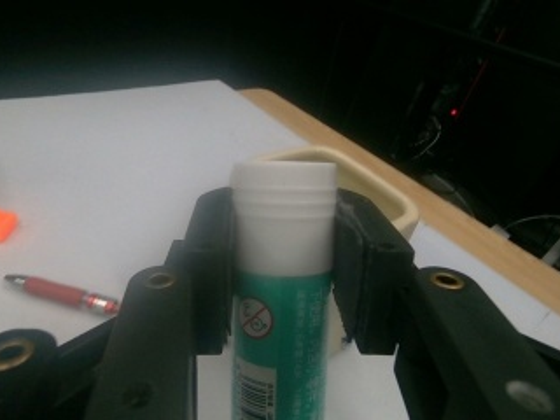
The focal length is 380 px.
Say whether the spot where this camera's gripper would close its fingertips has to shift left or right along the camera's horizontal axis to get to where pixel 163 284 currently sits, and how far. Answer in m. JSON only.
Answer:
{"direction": "left", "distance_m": 0.021}

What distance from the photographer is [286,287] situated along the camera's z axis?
0.089 meters

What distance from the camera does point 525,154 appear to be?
1.476 metres

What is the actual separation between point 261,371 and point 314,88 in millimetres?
1512

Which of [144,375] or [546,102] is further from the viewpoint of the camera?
[546,102]

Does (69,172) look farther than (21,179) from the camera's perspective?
Yes

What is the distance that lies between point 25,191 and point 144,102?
0.734 feet

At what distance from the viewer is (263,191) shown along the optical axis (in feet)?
0.288

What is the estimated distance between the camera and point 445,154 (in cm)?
189.6

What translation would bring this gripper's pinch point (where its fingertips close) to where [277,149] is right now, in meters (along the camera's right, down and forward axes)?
(-0.004, -0.079, 0.345)

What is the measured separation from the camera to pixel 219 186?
1.219 ft

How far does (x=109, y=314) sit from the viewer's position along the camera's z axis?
230mm

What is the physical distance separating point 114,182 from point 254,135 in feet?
0.627

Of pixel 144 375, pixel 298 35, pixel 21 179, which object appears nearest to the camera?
pixel 144 375

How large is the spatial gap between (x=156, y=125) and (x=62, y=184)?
6.01 inches

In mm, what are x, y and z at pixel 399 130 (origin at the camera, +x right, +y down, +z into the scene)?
(511, -343, 1679)

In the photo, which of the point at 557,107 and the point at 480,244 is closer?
the point at 480,244

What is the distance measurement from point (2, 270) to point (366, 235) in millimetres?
266

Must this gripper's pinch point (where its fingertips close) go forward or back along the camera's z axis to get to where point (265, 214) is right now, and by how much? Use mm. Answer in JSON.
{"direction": "back", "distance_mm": 25}

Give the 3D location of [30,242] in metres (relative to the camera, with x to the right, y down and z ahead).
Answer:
(-0.185, 0.024, 0.267)

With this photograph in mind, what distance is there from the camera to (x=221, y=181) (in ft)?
1.246

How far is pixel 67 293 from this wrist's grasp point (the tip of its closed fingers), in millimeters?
183

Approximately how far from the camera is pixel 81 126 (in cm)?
41.0

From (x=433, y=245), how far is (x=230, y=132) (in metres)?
0.264

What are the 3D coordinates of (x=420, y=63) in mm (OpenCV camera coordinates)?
(497, -520, 1390)

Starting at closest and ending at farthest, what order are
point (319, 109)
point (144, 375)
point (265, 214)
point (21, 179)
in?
point (144, 375)
point (265, 214)
point (21, 179)
point (319, 109)

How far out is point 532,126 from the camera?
1450 mm
